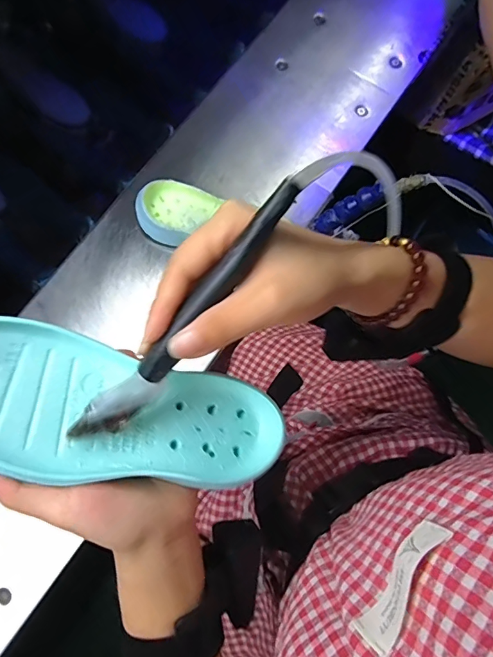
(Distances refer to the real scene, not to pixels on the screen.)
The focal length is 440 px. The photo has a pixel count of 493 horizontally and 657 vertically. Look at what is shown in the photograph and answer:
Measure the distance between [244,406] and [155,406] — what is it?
0.190ft

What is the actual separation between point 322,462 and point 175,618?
0.631 ft

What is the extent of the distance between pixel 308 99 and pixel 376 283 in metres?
0.531

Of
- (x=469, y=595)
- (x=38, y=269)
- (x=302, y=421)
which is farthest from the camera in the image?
(x=38, y=269)

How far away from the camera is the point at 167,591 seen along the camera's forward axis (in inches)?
9.96

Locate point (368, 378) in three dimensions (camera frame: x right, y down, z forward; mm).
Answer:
(144, 60, 519)

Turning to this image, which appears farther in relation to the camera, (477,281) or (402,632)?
(477,281)

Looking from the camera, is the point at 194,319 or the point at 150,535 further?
the point at 150,535

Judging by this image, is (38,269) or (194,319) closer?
(194,319)

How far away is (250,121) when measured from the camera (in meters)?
0.648

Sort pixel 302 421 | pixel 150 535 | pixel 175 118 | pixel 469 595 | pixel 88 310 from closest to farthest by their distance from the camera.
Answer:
pixel 469 595, pixel 150 535, pixel 302 421, pixel 88 310, pixel 175 118

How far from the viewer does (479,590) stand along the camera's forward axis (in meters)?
0.186

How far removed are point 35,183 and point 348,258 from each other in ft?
1.963

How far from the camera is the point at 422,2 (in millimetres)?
705

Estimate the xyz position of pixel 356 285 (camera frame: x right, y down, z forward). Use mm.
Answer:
(58, -23, 232)

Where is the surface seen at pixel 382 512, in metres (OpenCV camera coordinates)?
(0.087, 0.118, 0.282)

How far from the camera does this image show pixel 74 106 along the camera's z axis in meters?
0.677

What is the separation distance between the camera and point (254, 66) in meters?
0.666

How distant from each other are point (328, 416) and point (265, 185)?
0.335 m

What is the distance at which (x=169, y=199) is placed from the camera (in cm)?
57.9

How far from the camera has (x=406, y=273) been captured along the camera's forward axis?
0.249m

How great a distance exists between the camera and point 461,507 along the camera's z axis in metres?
0.231

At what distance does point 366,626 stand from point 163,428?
146 mm
